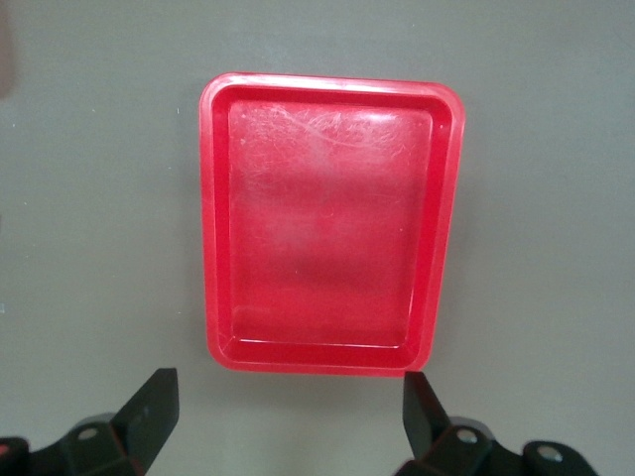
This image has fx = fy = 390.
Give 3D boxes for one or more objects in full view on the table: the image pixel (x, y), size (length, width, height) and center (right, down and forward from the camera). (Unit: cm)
- red plastic tray: [327, 202], [32.6, 26.2, 3.1], [0.9, -0.1, 42.8] cm

